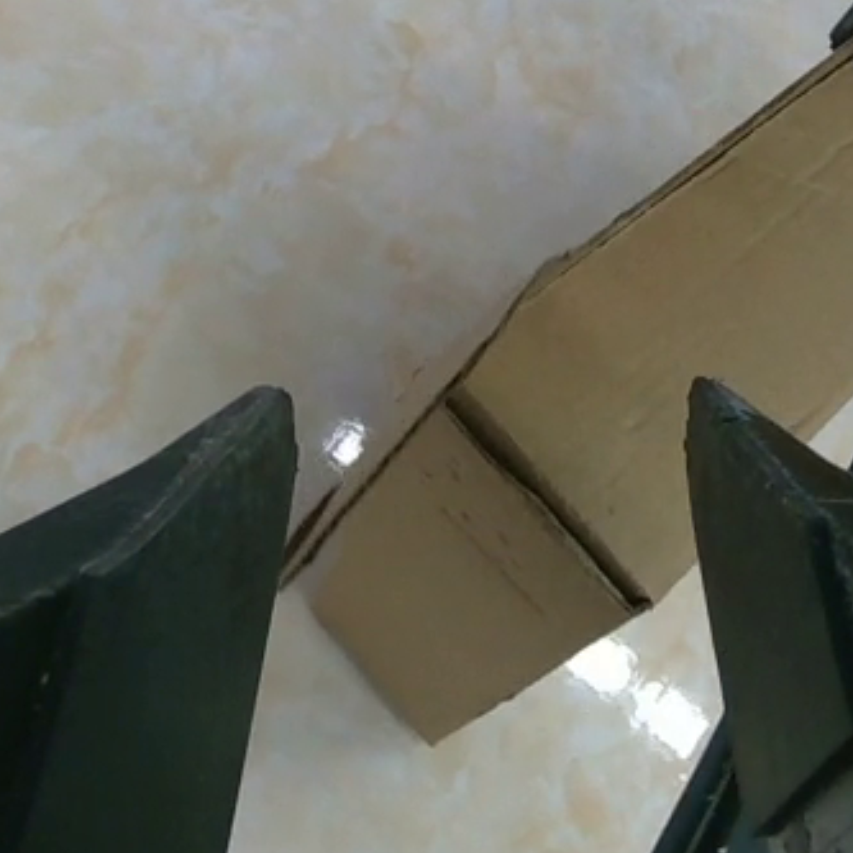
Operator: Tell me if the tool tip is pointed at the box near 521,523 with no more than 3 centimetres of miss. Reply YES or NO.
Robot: NO.
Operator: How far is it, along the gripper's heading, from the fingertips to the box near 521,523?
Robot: 0.9 centimetres.
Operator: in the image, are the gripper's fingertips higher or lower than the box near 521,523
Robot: Higher.
